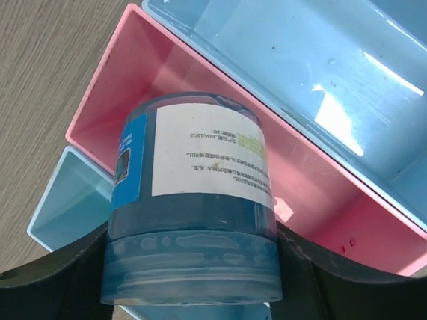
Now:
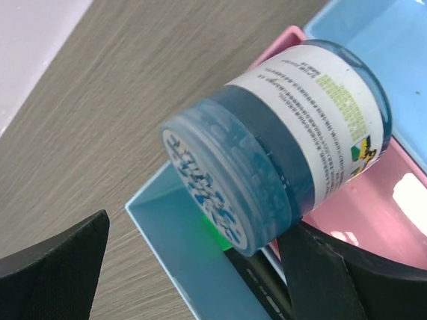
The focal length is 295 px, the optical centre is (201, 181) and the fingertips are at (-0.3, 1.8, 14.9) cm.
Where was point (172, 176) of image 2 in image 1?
[71, 185]
